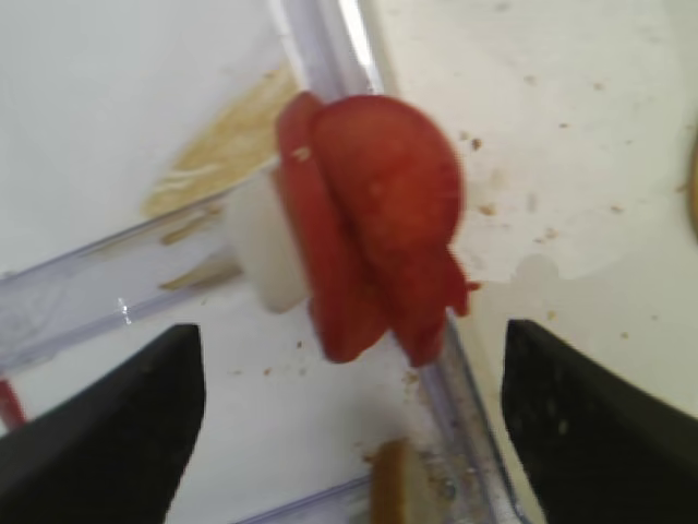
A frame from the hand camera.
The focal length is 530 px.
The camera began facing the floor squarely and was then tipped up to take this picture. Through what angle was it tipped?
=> 17 deg
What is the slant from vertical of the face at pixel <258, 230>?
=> 31 deg
